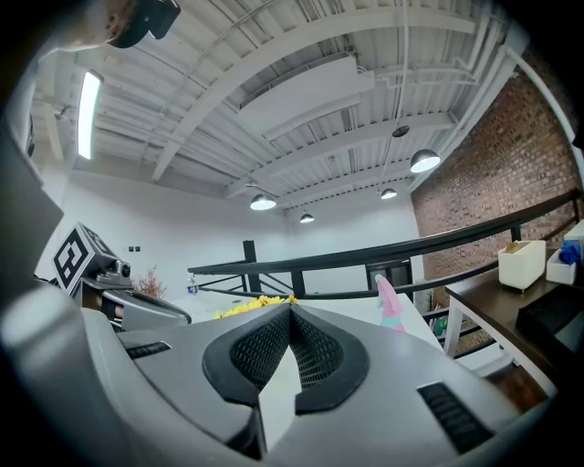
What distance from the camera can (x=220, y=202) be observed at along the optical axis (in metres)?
3.631

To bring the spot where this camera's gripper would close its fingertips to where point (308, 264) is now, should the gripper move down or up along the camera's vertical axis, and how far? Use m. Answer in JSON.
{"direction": "down", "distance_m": 0.142}

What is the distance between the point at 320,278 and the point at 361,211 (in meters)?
3.252

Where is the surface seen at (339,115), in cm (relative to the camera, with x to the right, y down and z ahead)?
(81.6, -201.4, 187.8)

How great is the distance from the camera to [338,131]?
7.478 ft

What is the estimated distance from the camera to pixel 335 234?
5.527 m

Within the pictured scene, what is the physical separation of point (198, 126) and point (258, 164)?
5.196 ft

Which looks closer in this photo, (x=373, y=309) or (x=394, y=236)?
(x=373, y=309)

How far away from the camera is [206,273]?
4.452ft

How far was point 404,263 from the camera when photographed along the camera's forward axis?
4.645 metres

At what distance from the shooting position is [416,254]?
56.7 centimetres

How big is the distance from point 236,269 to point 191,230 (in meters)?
2.646

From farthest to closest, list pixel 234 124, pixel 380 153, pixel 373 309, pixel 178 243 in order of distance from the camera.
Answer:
pixel 380 153
pixel 178 243
pixel 234 124
pixel 373 309

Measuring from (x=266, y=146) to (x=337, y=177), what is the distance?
8.396 feet

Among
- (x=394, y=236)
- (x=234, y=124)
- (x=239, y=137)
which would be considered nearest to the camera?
(x=234, y=124)

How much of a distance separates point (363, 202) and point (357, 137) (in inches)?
134.22

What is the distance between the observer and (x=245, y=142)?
7.396 ft

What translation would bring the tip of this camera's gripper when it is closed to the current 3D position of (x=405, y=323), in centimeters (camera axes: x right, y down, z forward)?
(36.9, 23.8, 21.2)

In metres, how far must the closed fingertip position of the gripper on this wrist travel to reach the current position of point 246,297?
1.040

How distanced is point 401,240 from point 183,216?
6996mm

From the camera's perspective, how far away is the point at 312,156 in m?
2.583

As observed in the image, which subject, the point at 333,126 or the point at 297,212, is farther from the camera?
the point at 297,212

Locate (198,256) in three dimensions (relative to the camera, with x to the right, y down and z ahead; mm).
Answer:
(-2266, 586, 2936)

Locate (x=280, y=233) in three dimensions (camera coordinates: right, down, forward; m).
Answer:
(-0.494, 0.021, 5.776)

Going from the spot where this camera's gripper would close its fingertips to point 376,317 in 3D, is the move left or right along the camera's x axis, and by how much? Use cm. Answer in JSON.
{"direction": "right", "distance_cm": 32.0}

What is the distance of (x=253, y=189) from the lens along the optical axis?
13.152 feet

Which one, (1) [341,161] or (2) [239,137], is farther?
(1) [341,161]
